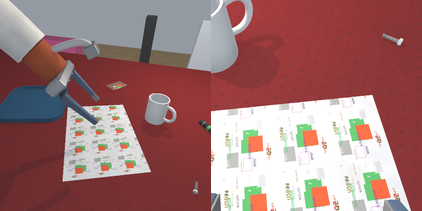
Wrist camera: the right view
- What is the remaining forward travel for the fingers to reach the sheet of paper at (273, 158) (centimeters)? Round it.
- Roughly 12 centimeters.
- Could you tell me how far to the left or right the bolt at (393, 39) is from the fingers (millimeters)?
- 142 millimeters to the right to line up with the bolt at (393, 39).
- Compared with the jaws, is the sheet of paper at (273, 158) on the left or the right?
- left
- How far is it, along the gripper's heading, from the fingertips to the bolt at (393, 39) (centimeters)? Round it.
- About 23 centimeters.
